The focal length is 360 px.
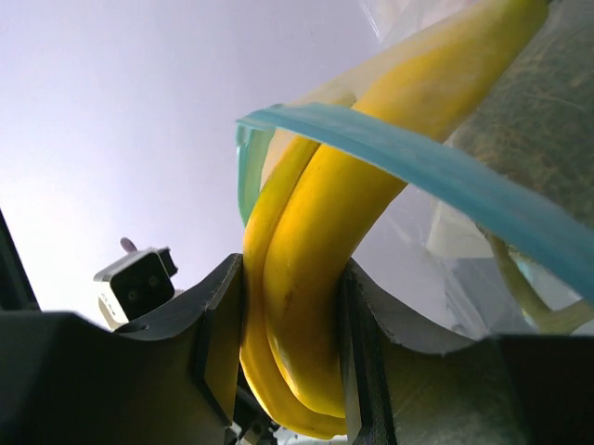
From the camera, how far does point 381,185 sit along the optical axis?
4.20 inches

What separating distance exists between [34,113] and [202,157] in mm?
343

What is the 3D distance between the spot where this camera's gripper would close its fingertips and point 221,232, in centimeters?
59.6

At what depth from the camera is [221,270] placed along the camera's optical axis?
0.395 ft

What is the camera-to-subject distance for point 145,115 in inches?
26.73

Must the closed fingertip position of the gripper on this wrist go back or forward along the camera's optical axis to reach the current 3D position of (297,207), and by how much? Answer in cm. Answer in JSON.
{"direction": "back", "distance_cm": 3.9}

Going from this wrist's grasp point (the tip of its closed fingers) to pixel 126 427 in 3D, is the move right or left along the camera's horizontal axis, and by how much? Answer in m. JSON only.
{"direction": "left", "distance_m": 0.020}

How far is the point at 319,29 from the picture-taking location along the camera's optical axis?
0.612 meters

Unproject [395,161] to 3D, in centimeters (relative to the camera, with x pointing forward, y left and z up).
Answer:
(10.5, -2.8, 1.7)

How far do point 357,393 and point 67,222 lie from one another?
2.720 feet

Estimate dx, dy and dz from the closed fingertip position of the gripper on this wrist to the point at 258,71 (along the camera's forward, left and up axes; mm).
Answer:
(490, 68, 283)

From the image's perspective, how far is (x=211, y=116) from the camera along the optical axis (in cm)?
66.8

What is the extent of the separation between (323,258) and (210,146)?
24.31 inches

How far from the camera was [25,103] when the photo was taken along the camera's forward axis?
69.6cm

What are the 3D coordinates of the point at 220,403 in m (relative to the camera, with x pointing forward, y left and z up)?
(0.091, 0.020, -0.046)

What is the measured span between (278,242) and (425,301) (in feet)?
2.223

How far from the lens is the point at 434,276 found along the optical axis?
2.281 feet

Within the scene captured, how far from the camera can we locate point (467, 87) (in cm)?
11.0

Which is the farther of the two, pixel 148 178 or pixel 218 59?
pixel 148 178

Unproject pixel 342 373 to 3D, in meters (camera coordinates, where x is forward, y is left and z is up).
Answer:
(0.123, -0.015, -0.051)

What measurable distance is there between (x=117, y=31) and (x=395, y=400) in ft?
2.529

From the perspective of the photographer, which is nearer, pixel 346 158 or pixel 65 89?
pixel 346 158

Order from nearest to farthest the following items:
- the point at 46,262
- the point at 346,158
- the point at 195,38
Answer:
the point at 346,158 → the point at 195,38 → the point at 46,262

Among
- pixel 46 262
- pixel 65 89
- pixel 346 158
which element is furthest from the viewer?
pixel 46 262

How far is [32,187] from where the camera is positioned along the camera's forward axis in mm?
742

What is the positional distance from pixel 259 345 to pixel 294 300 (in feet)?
0.076
